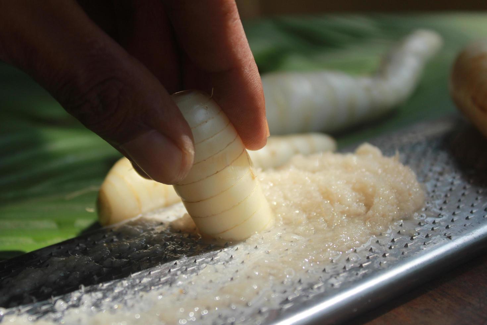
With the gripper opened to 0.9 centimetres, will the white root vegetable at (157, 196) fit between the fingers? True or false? False
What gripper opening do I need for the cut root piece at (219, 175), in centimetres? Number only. 2.0
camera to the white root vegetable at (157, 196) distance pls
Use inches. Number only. 8.1
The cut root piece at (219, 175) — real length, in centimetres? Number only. 3.9
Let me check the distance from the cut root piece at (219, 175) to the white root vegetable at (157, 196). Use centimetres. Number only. 4.8
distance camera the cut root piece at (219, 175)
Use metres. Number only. 0.162
